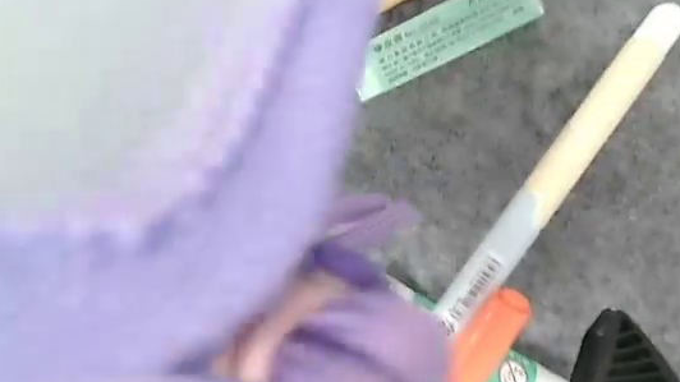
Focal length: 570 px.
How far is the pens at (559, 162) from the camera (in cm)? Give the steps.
True span ≈ 1.3 cm
Opposite edges: (544, 152), (580, 177)
Apparent span = √((580 - 544)² + (177 - 152)²) = 44 px
Distance from the camera = focal length · true span / apparent span = 570 · 1.3 / 44 = 16.8 cm
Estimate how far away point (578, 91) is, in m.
0.187
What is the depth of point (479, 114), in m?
0.188
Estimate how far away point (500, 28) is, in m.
0.170
